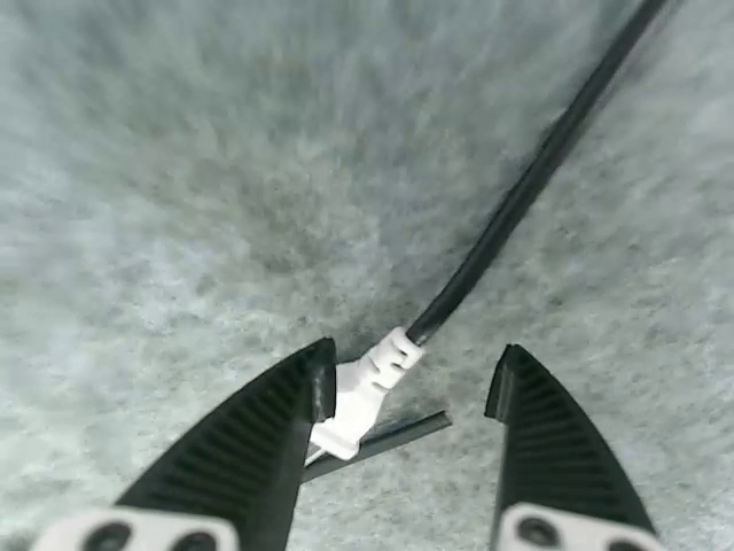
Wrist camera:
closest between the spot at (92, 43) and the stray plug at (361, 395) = The spot at (92, 43)
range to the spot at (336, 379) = 130mm
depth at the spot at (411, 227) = 120mm
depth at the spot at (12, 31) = 97mm
